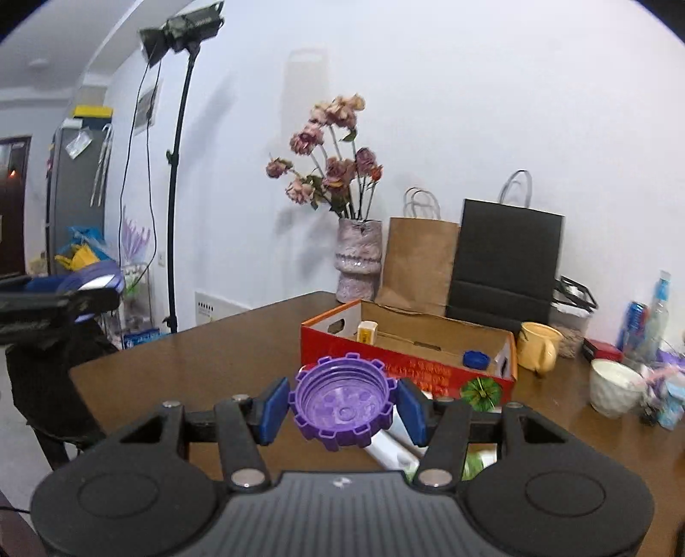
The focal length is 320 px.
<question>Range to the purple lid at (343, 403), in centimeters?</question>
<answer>Close to 13.9 cm.</answer>
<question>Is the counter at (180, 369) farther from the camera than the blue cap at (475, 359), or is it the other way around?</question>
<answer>The blue cap is the more distant one.</answer>
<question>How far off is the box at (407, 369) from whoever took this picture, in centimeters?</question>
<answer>The box at (407, 369) sits about 43.5 cm away.</answer>
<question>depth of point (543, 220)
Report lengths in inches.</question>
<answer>Around 23.8 in.</answer>
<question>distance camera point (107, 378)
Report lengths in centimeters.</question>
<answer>39.2 cm or so.</answer>
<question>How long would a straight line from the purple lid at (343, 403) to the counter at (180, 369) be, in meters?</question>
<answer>That's roughly 0.420 m.</answer>
